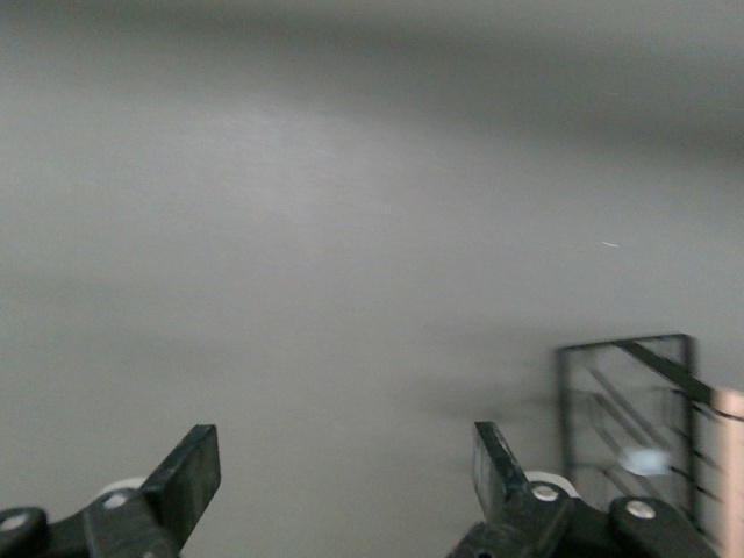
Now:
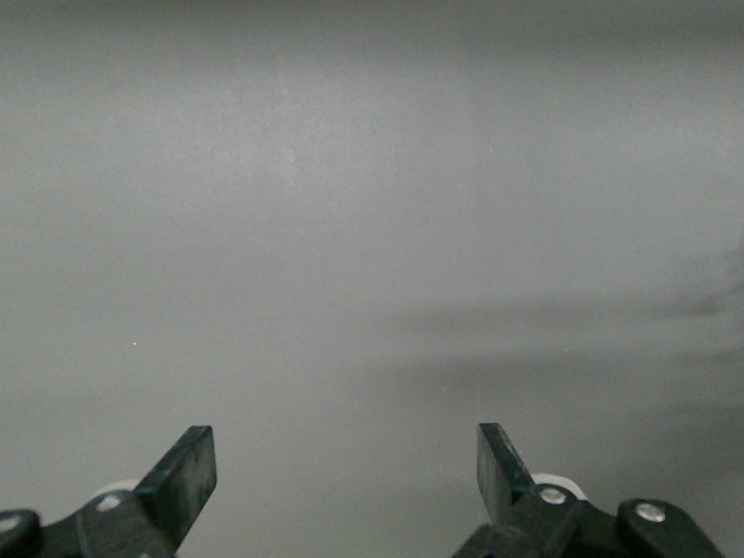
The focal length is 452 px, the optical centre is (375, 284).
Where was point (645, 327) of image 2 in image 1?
[428, 422]
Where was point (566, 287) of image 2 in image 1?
[348, 364]
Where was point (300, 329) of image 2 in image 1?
[82, 352]
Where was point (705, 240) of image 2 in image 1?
[501, 343]
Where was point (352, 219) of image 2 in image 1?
[143, 252]
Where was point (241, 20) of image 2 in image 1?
[58, 36]
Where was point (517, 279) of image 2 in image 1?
[298, 345]
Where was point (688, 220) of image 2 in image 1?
[485, 318]
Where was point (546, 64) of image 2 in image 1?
[352, 130]
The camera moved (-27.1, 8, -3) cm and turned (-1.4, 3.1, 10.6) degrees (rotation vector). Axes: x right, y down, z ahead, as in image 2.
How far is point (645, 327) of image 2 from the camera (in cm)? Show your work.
In image 1: (428, 422)
Lens distortion: small
Corrected for the turn = (428, 422) rotated by (1.4, -3.1, -10.6) degrees = (426, 400)
Shift in x = 426 - 645 = -219 px
Pixels from centre = 426 - 375 = 51 px
Depth = (focal length * move right - pixels from centre * move ahead) / shift = (452 * (-27.1) - 51 * (-3)) / (-219) = (-12249.2 - (-153)) / (-219) = -12096.2 / (-219) = 55.2 cm
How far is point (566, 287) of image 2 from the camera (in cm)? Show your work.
In image 1: (348, 364)
Lens distortion: small
Corrected for the turn = (348, 364) rotated by (1.4, -3.1, -10.6) degrees = (338, 359)
Shift in x = 338 - 566 = -228 px
Pixels from centre = 338 - 375 = -37 px
Depth = (focal length * move right - pixels from centre * move ahead) / shift = (452 * (-27.1) - (-37) * (-3)) / (-228) = (-12249.2 - 111) / (-228) = -12360.2 / (-228) = 54.2 cm
